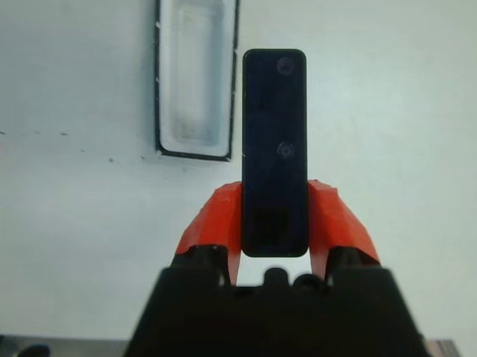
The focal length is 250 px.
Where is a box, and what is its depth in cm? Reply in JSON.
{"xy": [196, 76], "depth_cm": 17.1}
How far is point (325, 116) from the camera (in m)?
0.200
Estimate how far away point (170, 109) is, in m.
0.157
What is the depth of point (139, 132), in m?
0.172
